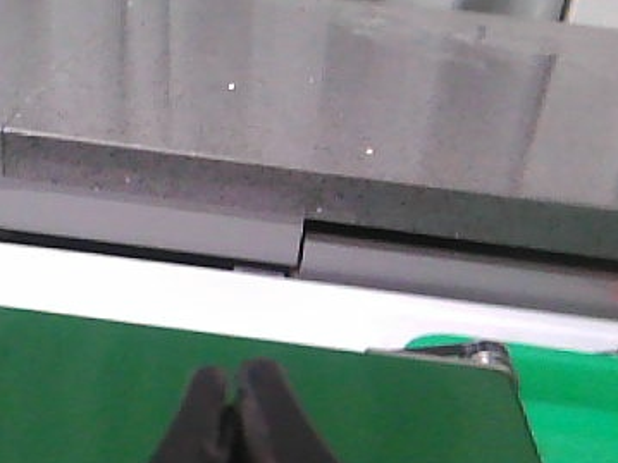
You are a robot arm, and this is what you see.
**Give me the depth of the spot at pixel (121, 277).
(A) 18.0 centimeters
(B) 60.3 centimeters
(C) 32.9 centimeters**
B

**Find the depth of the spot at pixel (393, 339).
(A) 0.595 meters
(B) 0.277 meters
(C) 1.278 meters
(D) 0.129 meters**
A

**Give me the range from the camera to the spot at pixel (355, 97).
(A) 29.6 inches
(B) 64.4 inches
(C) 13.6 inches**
A

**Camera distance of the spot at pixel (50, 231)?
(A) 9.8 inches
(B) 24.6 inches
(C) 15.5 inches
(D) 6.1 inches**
B

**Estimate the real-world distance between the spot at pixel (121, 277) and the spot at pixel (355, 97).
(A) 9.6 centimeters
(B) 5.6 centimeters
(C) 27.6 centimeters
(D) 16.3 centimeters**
C

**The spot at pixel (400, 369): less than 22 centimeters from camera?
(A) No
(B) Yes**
A

